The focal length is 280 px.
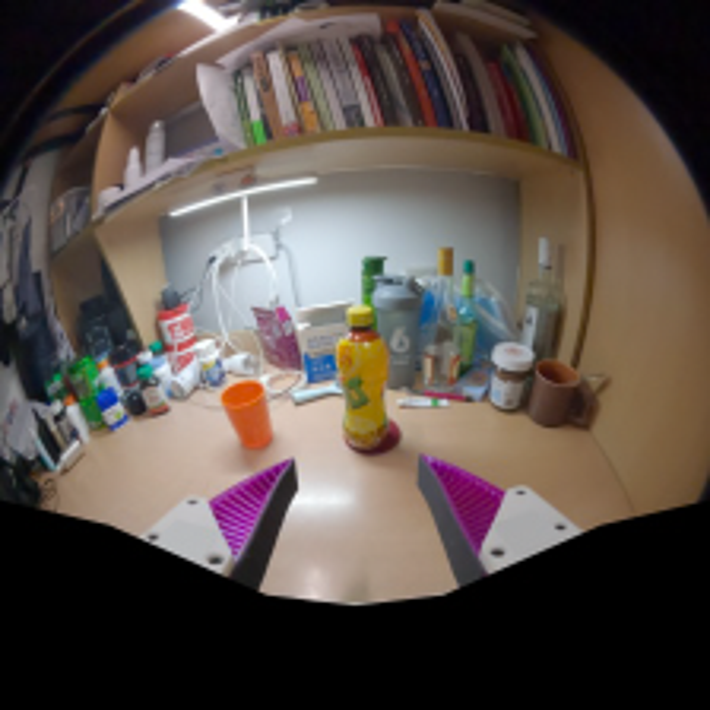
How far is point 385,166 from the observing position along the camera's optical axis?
19.83 inches

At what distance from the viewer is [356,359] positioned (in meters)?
0.333

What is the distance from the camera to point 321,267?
0.750 metres

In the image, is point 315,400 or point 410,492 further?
point 315,400

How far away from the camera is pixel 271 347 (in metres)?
0.656

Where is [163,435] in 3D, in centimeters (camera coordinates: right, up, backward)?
(-38.8, -16.5, -43.6)

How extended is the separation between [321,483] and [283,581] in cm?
16.1

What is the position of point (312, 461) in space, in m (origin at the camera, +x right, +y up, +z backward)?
(-0.068, -0.164, -0.397)

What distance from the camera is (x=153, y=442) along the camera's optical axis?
0.416 meters

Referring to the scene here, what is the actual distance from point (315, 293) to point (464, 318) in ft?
1.442

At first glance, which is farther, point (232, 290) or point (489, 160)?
point (232, 290)

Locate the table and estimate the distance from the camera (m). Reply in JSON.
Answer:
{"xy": [350, 464], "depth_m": 0.389}

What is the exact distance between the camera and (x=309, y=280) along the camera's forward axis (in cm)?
76.9

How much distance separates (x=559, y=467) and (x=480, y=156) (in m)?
0.541

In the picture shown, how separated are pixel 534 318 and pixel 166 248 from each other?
107.4cm

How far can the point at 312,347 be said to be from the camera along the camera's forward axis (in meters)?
0.572

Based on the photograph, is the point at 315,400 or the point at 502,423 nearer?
the point at 502,423

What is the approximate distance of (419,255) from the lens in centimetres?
71.6
